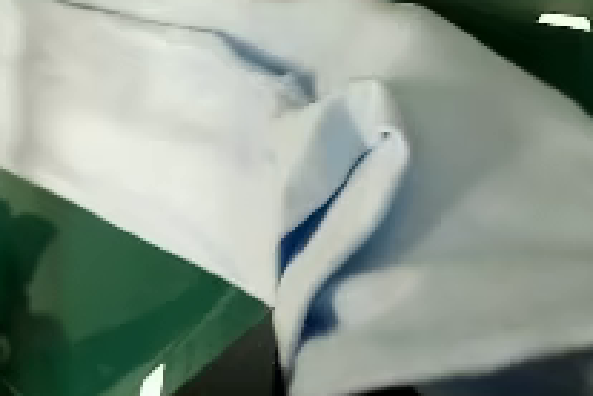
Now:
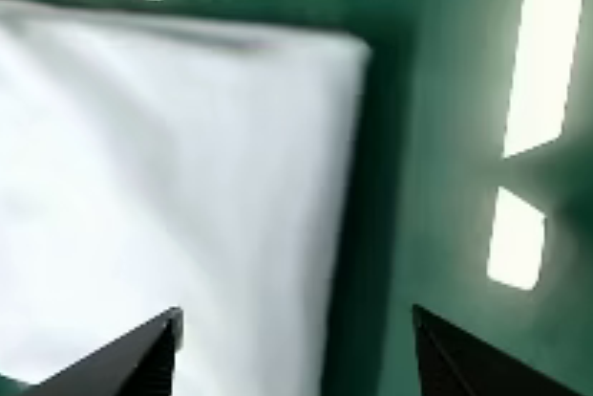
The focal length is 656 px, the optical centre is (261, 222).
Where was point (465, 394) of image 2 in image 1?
on the gripper
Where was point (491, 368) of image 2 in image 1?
on the gripper
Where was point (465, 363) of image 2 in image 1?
on the gripper
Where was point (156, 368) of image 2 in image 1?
on the gripper
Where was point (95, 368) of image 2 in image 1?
on the gripper
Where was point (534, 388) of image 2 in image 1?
on the gripper
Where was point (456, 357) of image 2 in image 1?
on the gripper
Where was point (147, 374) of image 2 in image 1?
on the gripper
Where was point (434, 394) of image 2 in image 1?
on the gripper
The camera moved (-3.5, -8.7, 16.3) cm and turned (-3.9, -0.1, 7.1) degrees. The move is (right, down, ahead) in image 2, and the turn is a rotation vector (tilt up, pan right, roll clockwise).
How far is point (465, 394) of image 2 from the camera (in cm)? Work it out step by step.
Match in image 1: it moves with the camera, so can't triangulate
Depth by eye ≈ 12.8 cm
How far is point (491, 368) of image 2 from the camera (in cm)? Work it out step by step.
Match in image 1: it moves with the camera, so can't triangulate
Depth by eye ≈ 12.6 cm
